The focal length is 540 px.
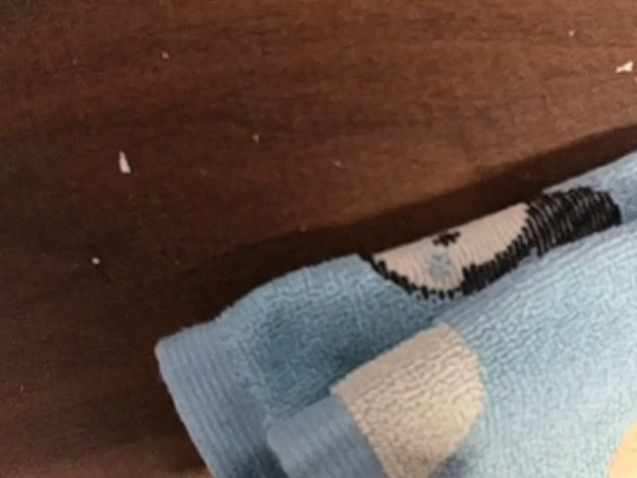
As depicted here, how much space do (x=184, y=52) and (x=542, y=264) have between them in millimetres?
84

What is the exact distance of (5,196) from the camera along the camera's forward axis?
107mm

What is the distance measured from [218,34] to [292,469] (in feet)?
0.28

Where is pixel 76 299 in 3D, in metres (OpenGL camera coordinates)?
(-0.054, -0.013, -0.112)

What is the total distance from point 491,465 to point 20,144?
11.9 centimetres

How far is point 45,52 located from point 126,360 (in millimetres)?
70

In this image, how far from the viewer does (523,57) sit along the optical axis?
0.11 meters

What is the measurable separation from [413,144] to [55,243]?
0.08m

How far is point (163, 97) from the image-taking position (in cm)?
10.8

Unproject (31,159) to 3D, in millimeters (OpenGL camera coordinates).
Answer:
(-63, 17, -107)

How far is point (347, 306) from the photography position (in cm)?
10.3

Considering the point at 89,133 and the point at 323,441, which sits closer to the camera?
the point at 323,441

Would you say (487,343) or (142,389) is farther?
(142,389)

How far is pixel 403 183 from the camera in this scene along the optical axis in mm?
116

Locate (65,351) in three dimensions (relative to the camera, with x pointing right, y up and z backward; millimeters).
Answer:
(-58, -25, -113)

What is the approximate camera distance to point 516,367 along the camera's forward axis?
94 millimetres

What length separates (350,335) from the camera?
10.3 cm

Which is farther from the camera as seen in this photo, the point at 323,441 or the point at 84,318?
the point at 84,318

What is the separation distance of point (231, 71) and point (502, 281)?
6.9cm

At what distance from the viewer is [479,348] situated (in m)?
0.09

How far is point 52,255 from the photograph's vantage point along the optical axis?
11.0cm
